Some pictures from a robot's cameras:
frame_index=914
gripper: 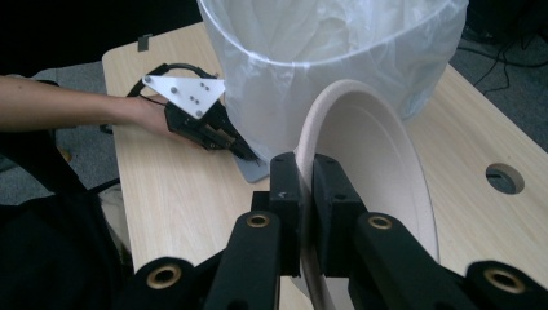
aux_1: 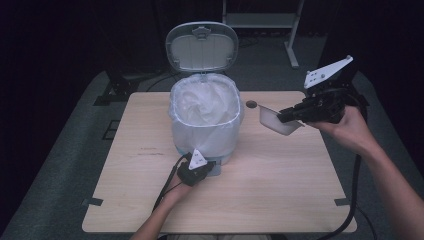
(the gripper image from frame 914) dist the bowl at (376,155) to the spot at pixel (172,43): 20.7 inches
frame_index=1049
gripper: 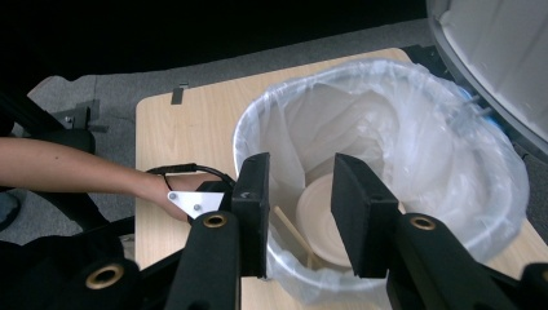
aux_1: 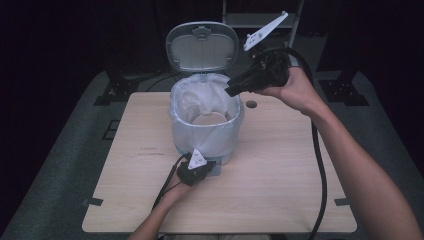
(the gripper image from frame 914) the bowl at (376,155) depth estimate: 7.8 inches
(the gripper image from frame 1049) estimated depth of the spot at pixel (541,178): 46.2 inches
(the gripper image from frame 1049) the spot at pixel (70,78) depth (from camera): 49.3 inches
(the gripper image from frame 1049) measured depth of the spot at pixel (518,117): 8.0 inches
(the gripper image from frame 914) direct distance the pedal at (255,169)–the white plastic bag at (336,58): 9.7 inches
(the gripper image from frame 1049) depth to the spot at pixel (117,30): 43.9 inches
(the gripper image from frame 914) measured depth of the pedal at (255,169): 16.2 inches
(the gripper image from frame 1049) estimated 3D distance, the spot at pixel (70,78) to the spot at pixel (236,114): 44.1 inches
